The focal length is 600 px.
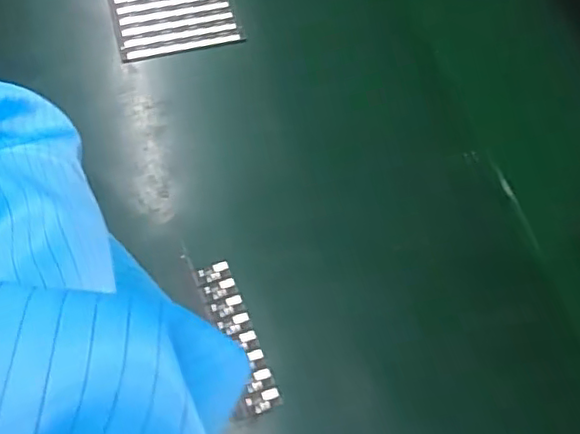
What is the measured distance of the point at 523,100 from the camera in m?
0.514

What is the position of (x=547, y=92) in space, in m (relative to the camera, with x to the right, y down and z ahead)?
(0.193, -0.101, 0.514)

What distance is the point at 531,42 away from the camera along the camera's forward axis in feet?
1.660

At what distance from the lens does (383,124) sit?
52.0 centimetres

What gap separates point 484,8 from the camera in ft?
1.622

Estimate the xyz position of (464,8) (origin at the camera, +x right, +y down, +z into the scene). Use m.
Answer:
(0.132, -0.165, 0.492)

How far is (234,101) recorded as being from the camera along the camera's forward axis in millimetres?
510

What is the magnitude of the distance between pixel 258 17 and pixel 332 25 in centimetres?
6.0

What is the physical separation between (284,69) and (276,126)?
49mm

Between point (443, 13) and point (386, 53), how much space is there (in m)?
0.051

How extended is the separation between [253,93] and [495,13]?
19.5 cm

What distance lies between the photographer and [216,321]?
13.43 inches

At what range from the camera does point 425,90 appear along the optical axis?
51.1 centimetres

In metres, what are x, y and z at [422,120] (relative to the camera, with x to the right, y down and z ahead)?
(0.103, -0.081, 0.517)

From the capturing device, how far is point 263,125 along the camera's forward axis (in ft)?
1.707

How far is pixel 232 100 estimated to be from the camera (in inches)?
20.01

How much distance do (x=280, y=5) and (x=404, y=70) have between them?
112mm

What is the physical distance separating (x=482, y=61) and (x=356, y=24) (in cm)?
10.1
